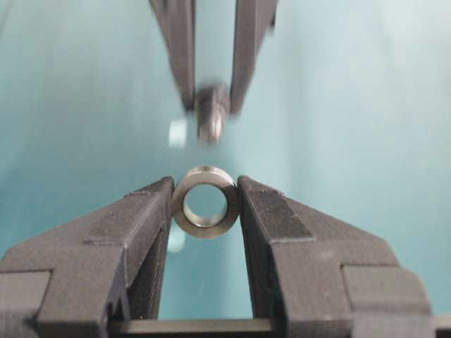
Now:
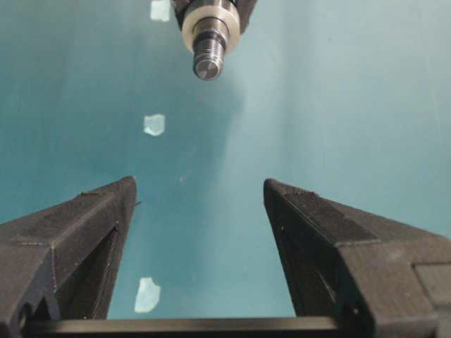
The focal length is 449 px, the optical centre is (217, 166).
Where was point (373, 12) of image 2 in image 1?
[366, 135]
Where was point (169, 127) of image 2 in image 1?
[189, 248]
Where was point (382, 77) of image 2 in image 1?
[380, 193]
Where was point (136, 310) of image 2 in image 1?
out of view
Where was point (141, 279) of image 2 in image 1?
out of view
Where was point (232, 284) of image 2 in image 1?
out of view
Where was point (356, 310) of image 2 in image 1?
on the gripper
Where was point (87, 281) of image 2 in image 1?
on the gripper
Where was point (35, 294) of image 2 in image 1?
on the gripper
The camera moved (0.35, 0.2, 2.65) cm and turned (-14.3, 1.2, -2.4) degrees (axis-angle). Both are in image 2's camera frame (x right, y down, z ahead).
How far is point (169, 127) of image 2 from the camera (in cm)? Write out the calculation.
Match in image 1: (189, 248)
Lens distortion: small
With the camera's turn undone = (189, 248) rotated by (14.3, -1.2, 2.4) degrees = (179, 134)
Shift in x = 179 - 169 = 10 px
Pixels from centre = 179 - 217 = -38 px
Depth = (focal length * move right - pixels from centre * move ahead) / shift = (449 * 0.35 - (-38) * 2.65) / 10 = (157.15 - (-100.7)) / 10 = 257.85 / 10 = 25.8 cm
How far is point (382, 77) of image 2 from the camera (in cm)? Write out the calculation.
Match in image 1: (380, 193)
Lens distortion: small
With the camera's turn undone = (380, 193) rotated by (14.3, -1.2, 2.4) degrees = (373, 87)
Shift in y = 87 - 77 = 10 px
Pixels from centre = 87 - 166 = -79 px
Depth = (focal length * move down - pixels from centre * move ahead) / shift = (449 * 0.2 - (-79) * 2.65) / 10 = (89.8 - (-209.35)) / 10 = 299.15 / 10 = 29.9 cm
